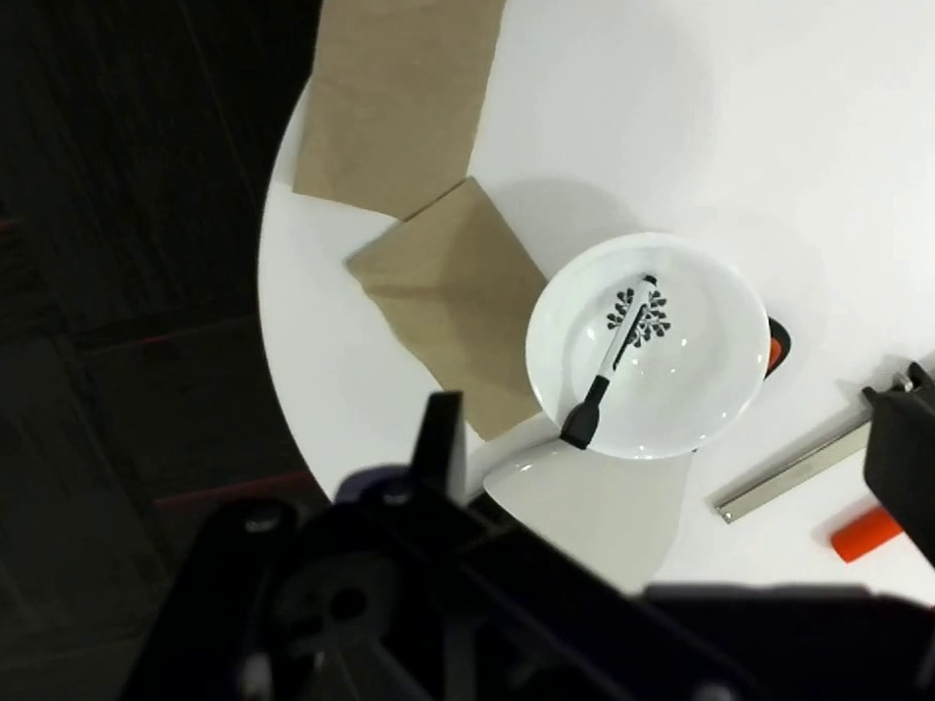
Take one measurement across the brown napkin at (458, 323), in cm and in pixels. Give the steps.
Physical span ≈ 10.5 cm
Endpoints: (414, 355), (537, 267)
Apparent span = sqrt((537 - 414)^2 + (355 - 267)^2) = 151 px
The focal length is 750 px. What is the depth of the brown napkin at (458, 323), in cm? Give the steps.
Distance = focal length * physical span / apparent span = 750 * 10.5 / 151 = 52.2 cm
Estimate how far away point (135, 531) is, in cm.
143.7
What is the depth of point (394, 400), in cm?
53.5
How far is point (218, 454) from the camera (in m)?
1.370
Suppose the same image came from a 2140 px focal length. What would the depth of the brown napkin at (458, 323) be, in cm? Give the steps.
Distance = focal length * physical span / apparent span = 2140 * 10.5 / 151 = 148.8 cm
